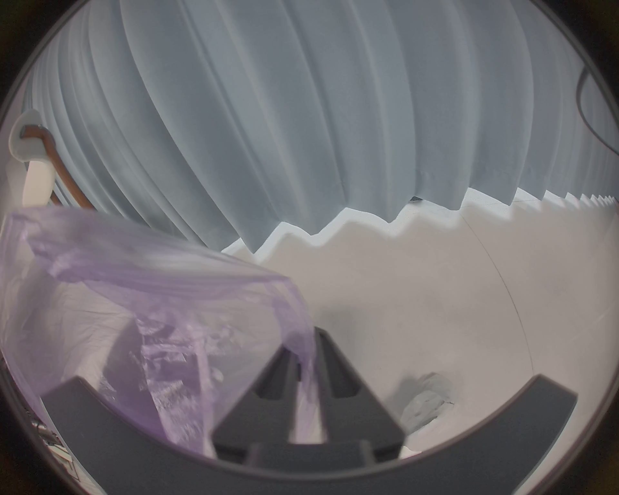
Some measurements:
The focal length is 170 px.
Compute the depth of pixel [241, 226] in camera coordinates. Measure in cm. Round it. 42 centimetres or so.
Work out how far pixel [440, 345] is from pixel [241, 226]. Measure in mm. They're about 501 millimetres apart.
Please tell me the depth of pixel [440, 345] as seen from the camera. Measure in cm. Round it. Close to 20 centimetres.
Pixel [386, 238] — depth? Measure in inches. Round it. It's 16 inches away.
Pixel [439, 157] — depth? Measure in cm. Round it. About 28 centimetres.
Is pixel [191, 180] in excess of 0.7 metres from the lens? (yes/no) no
